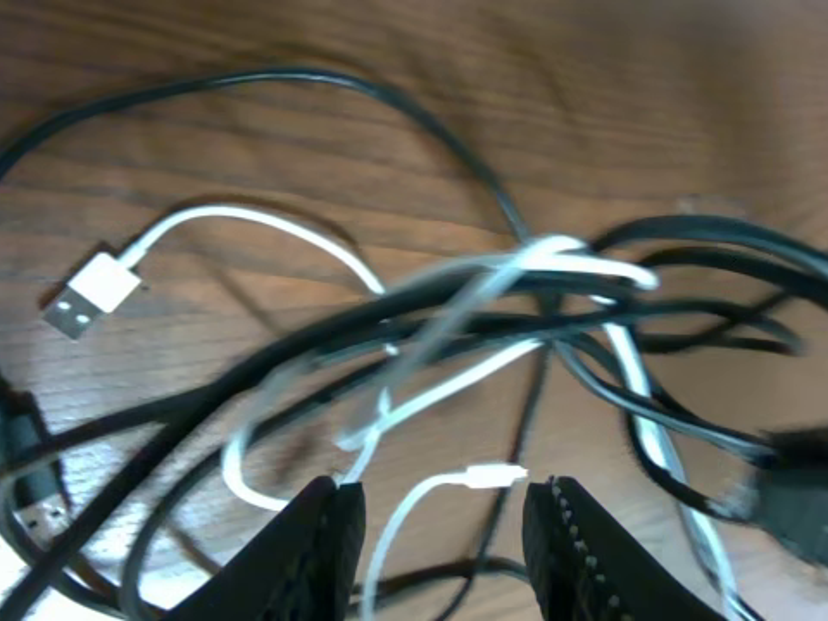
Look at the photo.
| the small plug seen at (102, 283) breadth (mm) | 14 |
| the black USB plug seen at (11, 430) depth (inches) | 6 |
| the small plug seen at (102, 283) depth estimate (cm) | 17 |
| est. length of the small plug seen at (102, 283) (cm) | 3 |
